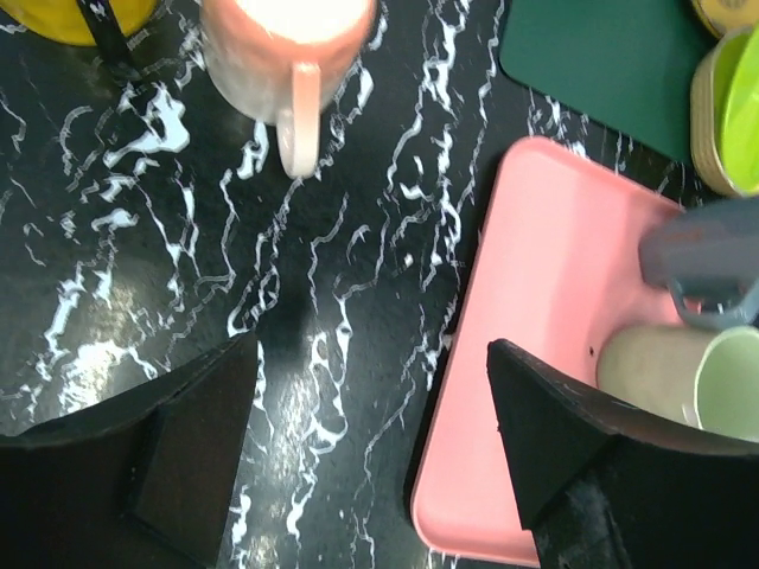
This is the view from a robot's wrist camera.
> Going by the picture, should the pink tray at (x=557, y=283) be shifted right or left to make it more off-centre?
Right.
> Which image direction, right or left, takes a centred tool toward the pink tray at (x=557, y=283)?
Right.
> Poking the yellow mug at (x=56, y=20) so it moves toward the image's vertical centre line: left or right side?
Left.
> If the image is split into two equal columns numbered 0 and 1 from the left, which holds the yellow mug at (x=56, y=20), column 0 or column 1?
Column 0.
